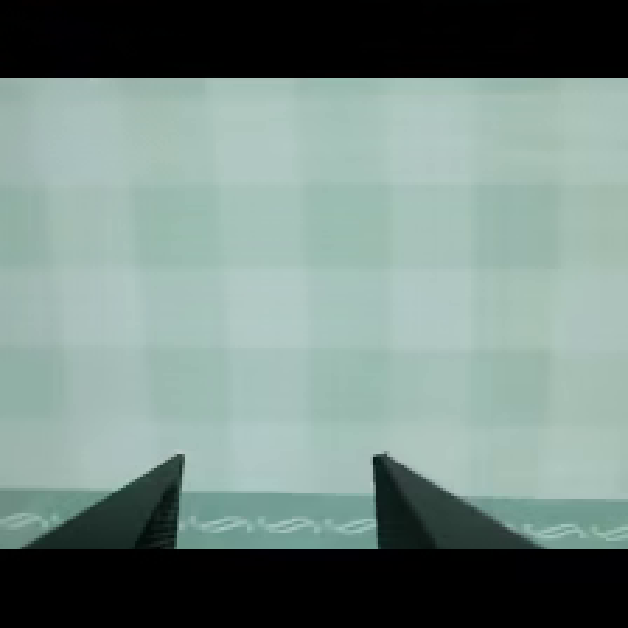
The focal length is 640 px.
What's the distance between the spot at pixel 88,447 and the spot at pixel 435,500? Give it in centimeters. ~22.2 cm
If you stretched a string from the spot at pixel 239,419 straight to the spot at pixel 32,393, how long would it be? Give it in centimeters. ~10.6 cm
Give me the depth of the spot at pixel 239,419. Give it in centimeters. ~33.1 cm
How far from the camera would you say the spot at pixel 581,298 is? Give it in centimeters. ~31.9 cm
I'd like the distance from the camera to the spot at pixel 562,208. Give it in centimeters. ~31.0 cm
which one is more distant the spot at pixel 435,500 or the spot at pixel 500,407 The spot at pixel 500,407
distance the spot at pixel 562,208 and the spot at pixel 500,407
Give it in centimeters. ~10.3 cm
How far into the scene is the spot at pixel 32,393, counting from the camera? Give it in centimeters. ~32.8 cm
